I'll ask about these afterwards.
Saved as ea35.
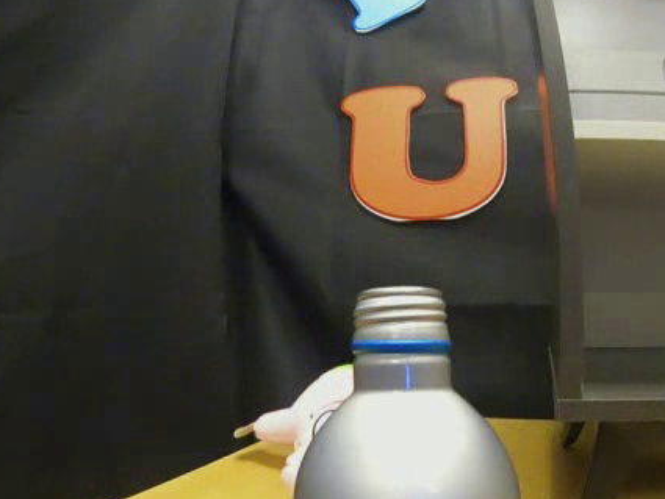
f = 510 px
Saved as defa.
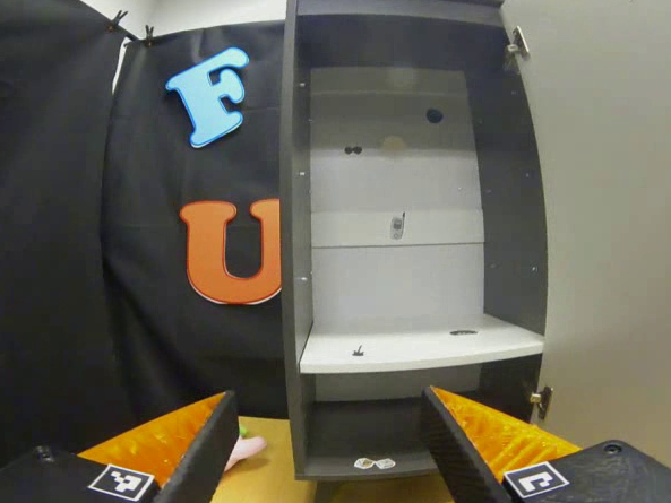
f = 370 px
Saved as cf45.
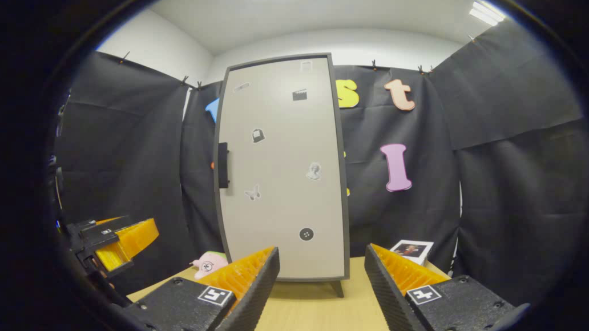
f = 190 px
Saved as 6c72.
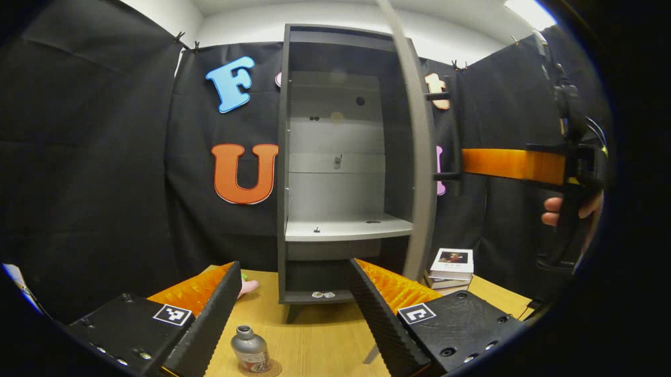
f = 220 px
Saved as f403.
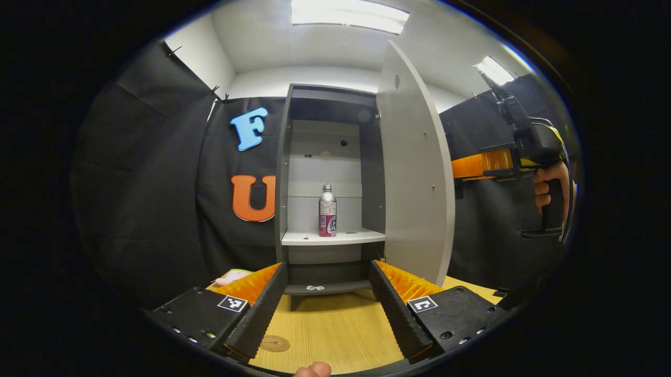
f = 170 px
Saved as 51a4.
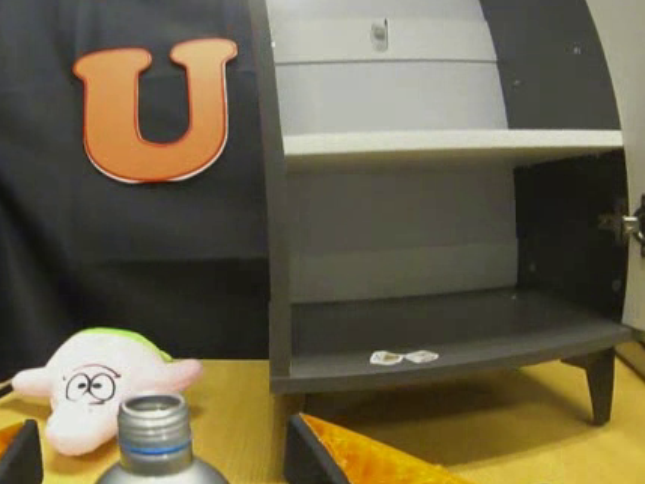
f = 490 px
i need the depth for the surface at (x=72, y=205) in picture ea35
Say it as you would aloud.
seventy-four centimetres

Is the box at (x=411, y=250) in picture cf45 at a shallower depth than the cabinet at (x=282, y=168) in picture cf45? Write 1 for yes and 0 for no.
0

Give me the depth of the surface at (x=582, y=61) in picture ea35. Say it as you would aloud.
fifty-four centimetres

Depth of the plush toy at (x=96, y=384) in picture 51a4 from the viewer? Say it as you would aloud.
forty-seven centimetres

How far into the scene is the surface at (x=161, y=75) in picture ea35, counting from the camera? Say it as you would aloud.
eighty-six centimetres

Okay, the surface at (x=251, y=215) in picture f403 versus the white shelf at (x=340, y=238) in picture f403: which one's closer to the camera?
the white shelf at (x=340, y=238) in picture f403

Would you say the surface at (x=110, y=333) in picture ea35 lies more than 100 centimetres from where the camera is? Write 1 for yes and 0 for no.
0

